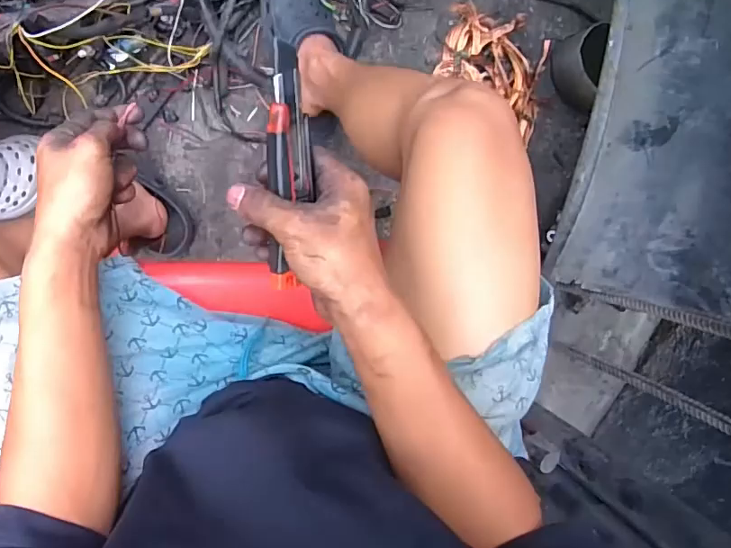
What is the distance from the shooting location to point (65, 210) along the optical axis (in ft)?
1.003

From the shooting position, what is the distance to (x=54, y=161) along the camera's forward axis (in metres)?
0.313

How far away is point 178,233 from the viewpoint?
771 millimetres

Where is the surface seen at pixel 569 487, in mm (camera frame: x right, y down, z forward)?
(231, 212, 531)

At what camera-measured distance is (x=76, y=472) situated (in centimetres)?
28.9

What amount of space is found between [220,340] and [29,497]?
0.656ft

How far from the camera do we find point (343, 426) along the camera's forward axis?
0.349m

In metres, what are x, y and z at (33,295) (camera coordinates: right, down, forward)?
(-0.204, 0.012, 0.299)

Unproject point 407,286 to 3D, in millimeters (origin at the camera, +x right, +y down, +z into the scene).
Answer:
(32, 9, 413)

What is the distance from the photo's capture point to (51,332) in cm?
29.8

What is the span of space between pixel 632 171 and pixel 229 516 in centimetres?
63.5

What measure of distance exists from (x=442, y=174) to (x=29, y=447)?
33.6 centimetres

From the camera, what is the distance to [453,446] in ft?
1.071

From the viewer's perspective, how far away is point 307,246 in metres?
0.320

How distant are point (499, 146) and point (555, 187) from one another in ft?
2.224

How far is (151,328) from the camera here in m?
0.399

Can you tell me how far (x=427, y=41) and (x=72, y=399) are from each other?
2.740 ft

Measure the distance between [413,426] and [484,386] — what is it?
0.306 feet
